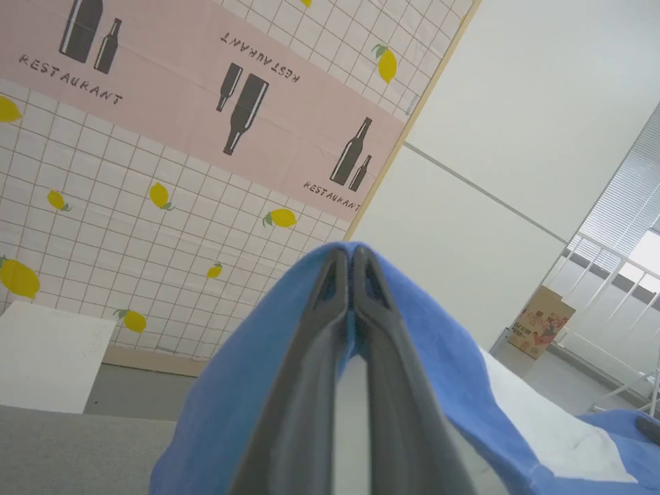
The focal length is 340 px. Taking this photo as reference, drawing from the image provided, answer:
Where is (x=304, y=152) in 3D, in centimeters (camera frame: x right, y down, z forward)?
(-6.3, -23.5, 82.7)

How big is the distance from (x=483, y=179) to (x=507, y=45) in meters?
0.450

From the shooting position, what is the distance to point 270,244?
90.1 centimetres

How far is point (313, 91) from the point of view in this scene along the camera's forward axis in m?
0.770

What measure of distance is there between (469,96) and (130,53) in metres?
0.974

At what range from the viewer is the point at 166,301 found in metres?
0.880

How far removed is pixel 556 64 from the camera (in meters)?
1.143

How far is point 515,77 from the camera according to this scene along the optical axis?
111.4 centimetres

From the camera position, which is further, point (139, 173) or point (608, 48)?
point (608, 48)

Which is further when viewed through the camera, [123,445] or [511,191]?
[511,191]

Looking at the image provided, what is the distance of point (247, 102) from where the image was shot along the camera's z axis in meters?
0.737

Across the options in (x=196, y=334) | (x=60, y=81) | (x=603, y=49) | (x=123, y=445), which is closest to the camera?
(x=123, y=445)

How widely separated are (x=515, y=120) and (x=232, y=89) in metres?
1.014

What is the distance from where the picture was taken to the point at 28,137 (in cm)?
63.8

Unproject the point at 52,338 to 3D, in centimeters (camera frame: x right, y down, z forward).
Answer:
(-61.0, 20.1, 73.9)

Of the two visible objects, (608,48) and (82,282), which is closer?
(82,282)

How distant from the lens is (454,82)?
1057 mm

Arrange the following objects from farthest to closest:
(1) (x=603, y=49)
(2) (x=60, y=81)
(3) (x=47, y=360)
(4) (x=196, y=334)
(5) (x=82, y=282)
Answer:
(1) (x=603, y=49)
(4) (x=196, y=334)
(5) (x=82, y=282)
(3) (x=47, y=360)
(2) (x=60, y=81)

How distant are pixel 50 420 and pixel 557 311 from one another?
3050 millimetres

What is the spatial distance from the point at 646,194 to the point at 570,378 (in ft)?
5.678

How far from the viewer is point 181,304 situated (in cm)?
89.6

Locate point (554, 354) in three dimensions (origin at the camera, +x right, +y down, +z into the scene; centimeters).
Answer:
(203.5, 97.3, 302.6)

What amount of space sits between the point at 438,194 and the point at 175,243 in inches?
35.03
